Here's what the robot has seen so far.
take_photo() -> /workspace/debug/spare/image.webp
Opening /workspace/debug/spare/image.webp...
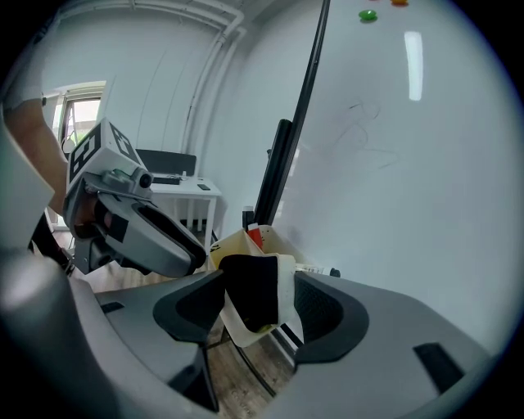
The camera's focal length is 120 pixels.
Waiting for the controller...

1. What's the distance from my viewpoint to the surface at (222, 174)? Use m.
It's 1.280 metres away.
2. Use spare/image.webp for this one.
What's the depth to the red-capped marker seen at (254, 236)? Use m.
About 0.161 metres.
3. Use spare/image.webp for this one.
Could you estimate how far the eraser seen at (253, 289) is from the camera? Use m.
It's about 0.094 metres away.
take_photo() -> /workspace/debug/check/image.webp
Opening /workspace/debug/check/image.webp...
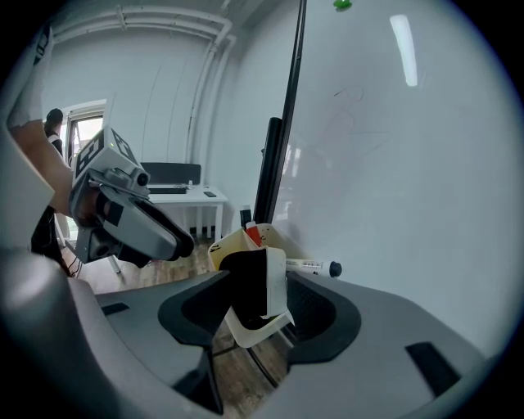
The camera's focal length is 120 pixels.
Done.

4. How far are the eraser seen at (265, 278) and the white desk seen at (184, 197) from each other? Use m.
Around 1.138 metres, point to point.
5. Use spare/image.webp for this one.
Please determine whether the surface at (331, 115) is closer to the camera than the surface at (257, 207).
Yes
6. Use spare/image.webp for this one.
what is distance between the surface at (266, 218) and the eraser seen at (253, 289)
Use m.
Close to 0.125 metres.
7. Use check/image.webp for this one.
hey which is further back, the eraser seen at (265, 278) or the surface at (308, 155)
The surface at (308, 155) is farther.
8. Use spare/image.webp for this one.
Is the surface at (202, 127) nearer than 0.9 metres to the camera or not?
No
